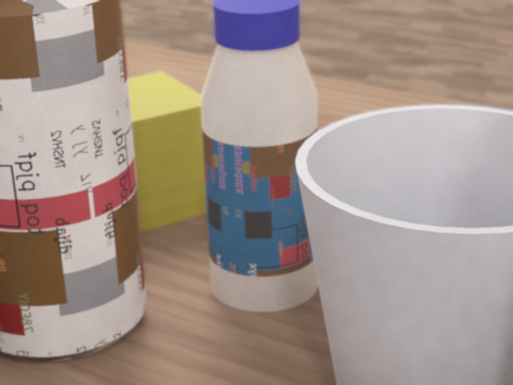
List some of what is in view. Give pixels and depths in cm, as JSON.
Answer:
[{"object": "bottle", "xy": [257, 156], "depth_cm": 36.9}]

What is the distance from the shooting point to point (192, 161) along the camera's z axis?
45.9 cm

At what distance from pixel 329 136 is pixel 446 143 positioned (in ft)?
0.14

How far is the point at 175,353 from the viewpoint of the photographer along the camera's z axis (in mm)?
372

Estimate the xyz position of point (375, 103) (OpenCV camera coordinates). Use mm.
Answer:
(66, -49, 591)

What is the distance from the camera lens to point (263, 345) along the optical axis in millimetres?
375

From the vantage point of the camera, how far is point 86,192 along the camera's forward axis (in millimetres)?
343

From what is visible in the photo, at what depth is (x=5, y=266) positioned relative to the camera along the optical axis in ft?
1.14

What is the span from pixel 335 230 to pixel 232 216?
102 mm

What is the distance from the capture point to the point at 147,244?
1.468 ft

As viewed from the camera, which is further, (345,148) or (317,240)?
(345,148)

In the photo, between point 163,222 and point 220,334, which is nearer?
point 220,334

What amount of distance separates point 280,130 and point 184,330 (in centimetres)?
8.2

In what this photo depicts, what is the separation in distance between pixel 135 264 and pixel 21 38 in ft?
0.31

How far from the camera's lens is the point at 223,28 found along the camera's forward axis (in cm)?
36.1

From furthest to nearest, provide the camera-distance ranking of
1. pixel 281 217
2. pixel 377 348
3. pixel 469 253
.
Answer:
pixel 281 217, pixel 377 348, pixel 469 253

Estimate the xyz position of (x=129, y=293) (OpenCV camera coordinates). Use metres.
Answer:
(-0.044, 0.035, 0.371)

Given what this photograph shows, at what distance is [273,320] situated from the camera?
15.36 inches
